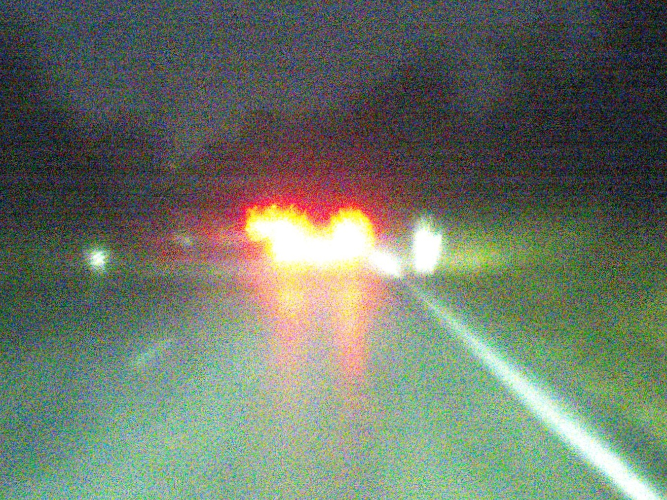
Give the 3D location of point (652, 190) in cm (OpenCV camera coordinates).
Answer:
(766, -142, 4052)

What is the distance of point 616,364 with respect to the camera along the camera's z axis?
675 inches

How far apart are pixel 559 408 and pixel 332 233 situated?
23517mm

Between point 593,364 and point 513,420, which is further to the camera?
point 593,364

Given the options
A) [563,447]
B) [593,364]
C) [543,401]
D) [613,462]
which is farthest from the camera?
[593,364]

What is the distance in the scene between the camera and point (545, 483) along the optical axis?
31.7 feet

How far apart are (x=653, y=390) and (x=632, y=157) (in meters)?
29.1

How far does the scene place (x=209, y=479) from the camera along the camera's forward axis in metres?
9.90

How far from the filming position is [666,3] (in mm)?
34234

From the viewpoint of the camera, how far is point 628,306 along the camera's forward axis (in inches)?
1036

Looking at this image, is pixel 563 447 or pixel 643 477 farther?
pixel 563 447

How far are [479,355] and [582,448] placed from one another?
749 cm

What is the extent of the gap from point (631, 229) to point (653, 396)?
27.7 metres

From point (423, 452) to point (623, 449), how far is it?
1.31 m

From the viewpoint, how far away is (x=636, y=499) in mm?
9155

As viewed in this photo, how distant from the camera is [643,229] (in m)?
41.0

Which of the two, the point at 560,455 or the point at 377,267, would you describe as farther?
the point at 377,267

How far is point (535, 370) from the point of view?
16.0 meters

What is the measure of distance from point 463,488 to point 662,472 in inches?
51.0

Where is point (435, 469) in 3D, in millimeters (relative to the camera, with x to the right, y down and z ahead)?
(610, 1307, 10136)

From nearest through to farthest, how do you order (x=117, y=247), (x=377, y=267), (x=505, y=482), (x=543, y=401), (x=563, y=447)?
(x=505, y=482)
(x=563, y=447)
(x=543, y=401)
(x=377, y=267)
(x=117, y=247)

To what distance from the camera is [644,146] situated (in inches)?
1666

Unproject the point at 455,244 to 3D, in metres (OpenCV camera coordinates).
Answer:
(3.55, -0.15, 49.01)
